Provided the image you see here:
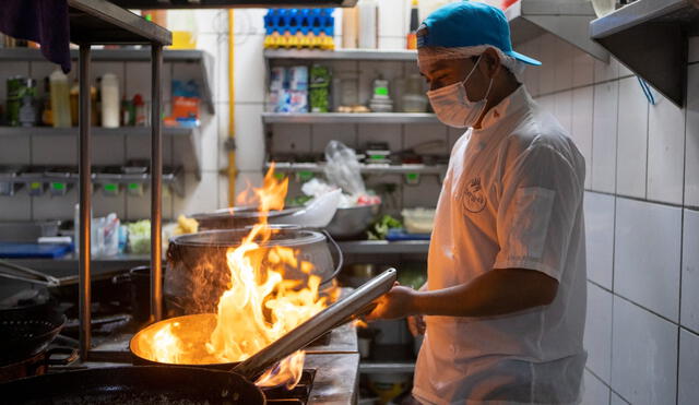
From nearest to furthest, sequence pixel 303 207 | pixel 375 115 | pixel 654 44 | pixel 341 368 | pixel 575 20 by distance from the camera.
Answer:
pixel 341 368
pixel 654 44
pixel 575 20
pixel 303 207
pixel 375 115

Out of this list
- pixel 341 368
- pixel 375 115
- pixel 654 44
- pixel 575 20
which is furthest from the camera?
pixel 375 115

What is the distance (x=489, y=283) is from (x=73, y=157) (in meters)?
3.41

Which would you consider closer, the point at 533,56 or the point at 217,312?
the point at 217,312

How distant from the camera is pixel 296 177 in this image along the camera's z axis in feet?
13.9

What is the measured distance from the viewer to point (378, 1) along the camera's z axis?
4.20 metres

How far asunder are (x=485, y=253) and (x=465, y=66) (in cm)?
47

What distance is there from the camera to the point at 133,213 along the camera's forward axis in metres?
4.22

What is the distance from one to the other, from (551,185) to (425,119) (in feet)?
8.18

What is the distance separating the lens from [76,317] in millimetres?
2074

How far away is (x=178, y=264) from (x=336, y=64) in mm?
2824

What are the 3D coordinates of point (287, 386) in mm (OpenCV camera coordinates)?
(-116, 346, 1241)

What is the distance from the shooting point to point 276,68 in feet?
13.4

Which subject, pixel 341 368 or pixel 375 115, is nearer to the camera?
pixel 341 368

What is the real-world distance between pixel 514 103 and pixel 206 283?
88 centimetres

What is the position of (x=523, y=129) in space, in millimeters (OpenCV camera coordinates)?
(410, -172, 1555)

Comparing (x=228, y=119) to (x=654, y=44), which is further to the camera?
(x=228, y=119)

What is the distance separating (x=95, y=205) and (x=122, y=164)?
0.32m

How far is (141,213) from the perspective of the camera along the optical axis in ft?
13.9

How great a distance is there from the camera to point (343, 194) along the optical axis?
13.0 ft

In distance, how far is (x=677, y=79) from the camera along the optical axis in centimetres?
186

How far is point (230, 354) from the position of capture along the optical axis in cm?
136

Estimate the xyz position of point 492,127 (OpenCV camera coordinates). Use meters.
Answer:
(0.36, -0.19, 1.68)
